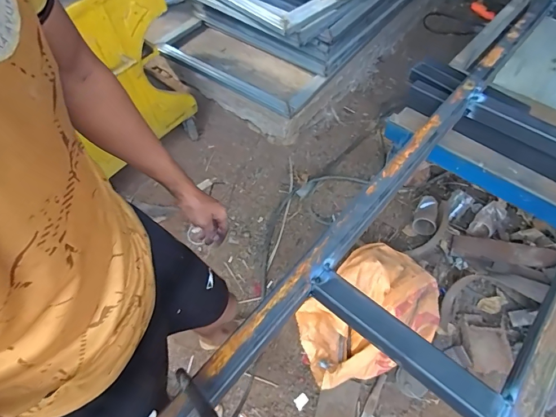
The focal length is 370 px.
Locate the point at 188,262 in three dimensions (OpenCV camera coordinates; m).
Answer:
(-0.173, 0.105, 0.735)

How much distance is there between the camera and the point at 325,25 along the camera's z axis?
1.62 metres

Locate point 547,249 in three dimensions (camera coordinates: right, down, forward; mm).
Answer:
(1017, 155, 1370)

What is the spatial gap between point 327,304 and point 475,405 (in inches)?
8.37

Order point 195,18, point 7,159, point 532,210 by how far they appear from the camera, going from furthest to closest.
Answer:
point 195,18, point 532,210, point 7,159

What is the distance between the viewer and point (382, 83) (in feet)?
6.76

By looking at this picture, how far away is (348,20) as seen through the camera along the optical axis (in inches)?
69.18

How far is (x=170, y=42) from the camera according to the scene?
193.3 centimetres

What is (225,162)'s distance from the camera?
5.807ft

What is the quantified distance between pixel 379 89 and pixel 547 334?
69.16 inches

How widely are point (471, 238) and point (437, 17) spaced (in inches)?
63.97

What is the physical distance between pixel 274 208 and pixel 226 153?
0.40m

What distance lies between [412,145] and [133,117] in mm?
470

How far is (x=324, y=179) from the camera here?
1.68 metres

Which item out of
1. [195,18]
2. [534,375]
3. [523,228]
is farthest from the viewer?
[195,18]

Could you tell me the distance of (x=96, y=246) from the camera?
0.36 meters

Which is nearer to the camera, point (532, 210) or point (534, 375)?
point (534, 375)

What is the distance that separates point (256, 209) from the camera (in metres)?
1.62

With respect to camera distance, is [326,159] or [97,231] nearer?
[97,231]

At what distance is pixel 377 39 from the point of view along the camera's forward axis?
1960mm

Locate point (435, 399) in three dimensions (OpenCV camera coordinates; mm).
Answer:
(501, 607, 1182)

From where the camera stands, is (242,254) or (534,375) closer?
(534,375)

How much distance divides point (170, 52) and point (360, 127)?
1010mm
